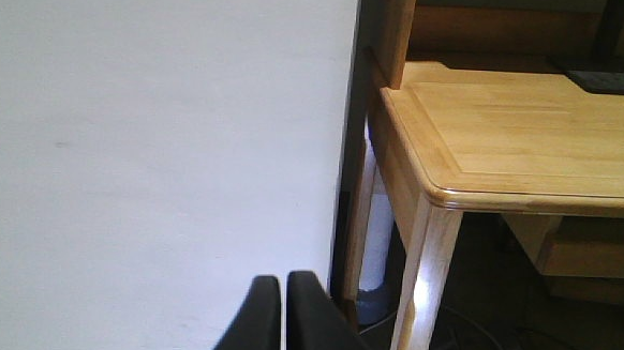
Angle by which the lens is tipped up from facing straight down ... 60 deg
